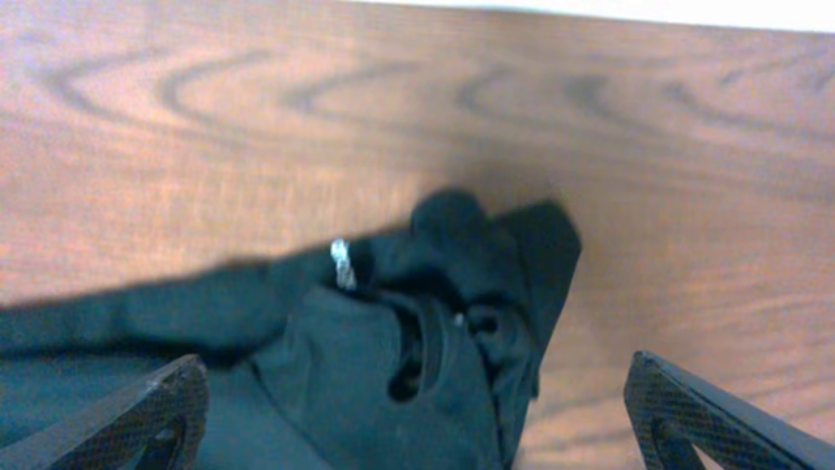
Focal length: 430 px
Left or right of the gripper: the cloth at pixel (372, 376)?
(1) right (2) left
2
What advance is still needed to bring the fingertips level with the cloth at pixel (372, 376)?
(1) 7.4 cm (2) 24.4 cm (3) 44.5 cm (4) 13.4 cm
4
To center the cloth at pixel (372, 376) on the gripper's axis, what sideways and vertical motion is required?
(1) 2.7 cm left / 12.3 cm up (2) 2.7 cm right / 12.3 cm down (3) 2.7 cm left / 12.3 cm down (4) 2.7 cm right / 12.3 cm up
3
